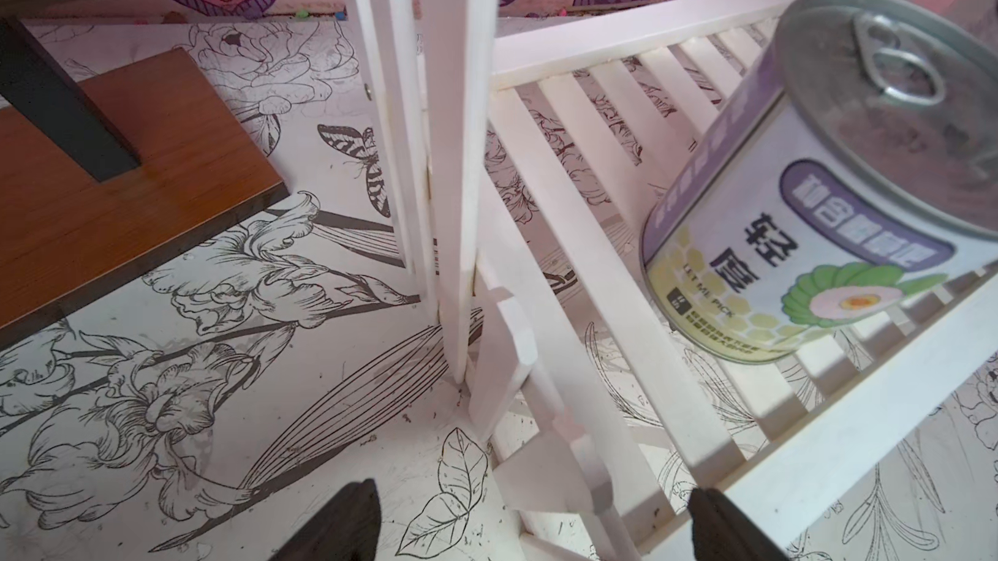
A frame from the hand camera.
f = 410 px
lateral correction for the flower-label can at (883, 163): 71 mm right
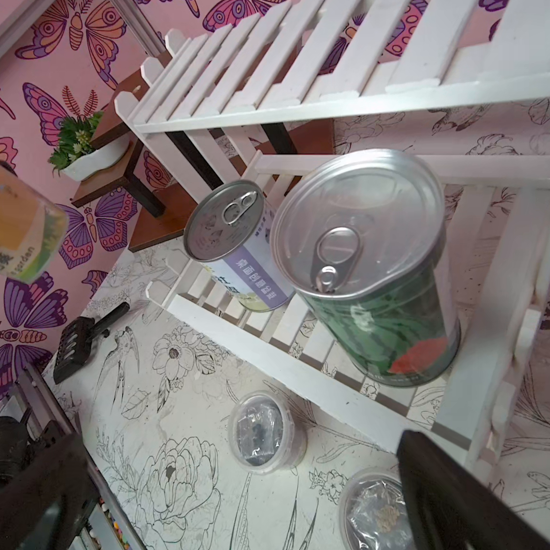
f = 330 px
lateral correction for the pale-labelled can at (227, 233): 14 mm left
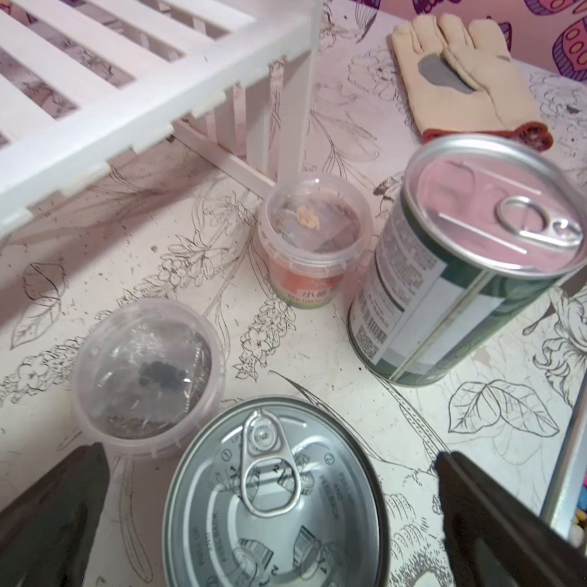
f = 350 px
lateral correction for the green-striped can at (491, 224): 88 mm right
